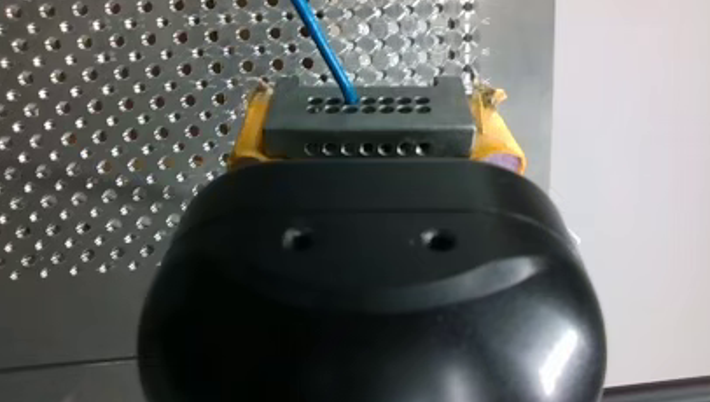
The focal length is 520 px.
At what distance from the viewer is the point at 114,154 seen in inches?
14.13

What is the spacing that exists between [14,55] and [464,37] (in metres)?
0.300

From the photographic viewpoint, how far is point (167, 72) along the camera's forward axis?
0.352 m

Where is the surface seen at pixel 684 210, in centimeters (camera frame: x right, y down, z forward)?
(25.3, 0.7, 40.6)

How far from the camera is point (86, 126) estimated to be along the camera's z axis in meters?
0.353

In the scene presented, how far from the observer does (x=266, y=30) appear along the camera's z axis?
1.162ft

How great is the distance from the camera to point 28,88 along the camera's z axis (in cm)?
34.5

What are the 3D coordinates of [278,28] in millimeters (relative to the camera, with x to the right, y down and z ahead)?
(-51, -116, 355)

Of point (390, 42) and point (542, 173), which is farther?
point (542, 173)

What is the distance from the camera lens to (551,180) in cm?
39.3

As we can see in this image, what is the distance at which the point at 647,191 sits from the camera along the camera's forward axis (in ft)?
1.315

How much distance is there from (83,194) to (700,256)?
18.26 inches

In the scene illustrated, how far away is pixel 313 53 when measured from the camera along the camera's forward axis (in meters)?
0.359

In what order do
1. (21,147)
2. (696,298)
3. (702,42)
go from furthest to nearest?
(696,298) > (702,42) > (21,147)

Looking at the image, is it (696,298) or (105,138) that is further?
(696,298)

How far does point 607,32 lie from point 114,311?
0.406 m

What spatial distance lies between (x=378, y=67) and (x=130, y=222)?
0.205 meters

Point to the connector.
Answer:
(364, 131)
